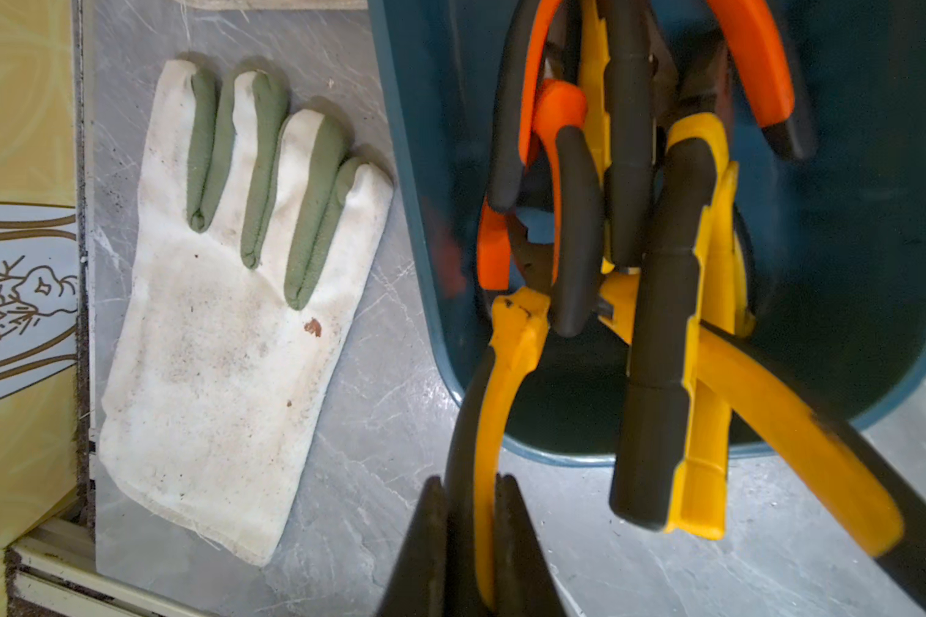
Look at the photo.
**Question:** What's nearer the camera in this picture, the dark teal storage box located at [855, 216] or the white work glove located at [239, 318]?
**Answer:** Should be the dark teal storage box.

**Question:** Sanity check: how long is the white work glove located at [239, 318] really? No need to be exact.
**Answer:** It measures roughly 26cm.

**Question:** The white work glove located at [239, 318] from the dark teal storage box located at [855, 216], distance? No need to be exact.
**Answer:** Somewhere around 28cm.

